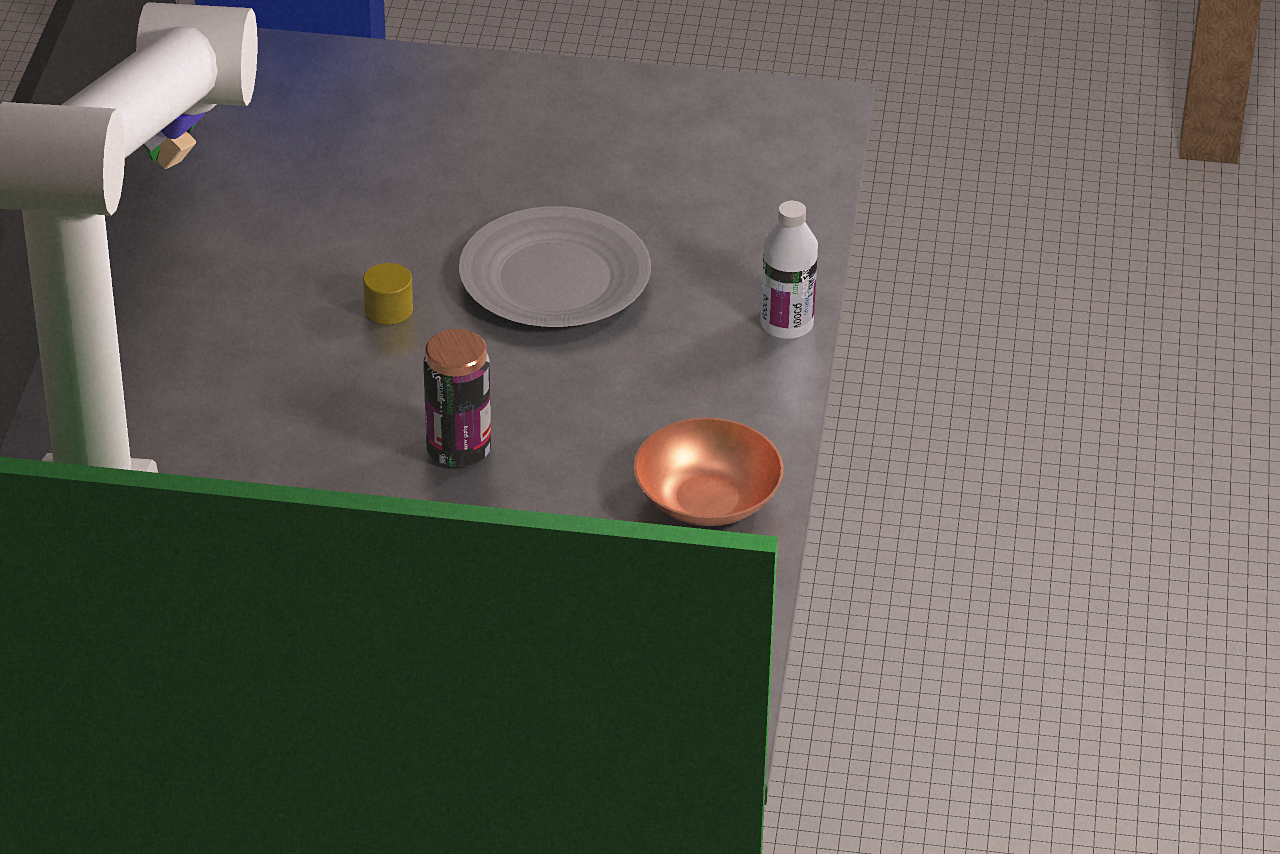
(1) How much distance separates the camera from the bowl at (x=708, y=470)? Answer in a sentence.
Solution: The camera depth at the bowl at (x=708, y=470) is 3.92 m.
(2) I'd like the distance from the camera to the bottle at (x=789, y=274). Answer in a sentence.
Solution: The camera sees the bottle at (x=789, y=274) at a depth of 4.04 m.
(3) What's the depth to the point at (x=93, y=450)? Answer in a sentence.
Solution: Seen from the camera, the point at (x=93, y=450) lies at a depth of 3.50 m.
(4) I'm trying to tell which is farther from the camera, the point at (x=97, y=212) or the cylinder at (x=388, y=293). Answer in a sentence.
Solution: Of the point at (x=97, y=212) and the cylinder at (x=388, y=293), the one with the larger depth is the cylinder at (x=388, y=293).
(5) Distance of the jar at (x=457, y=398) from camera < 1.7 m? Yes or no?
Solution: no
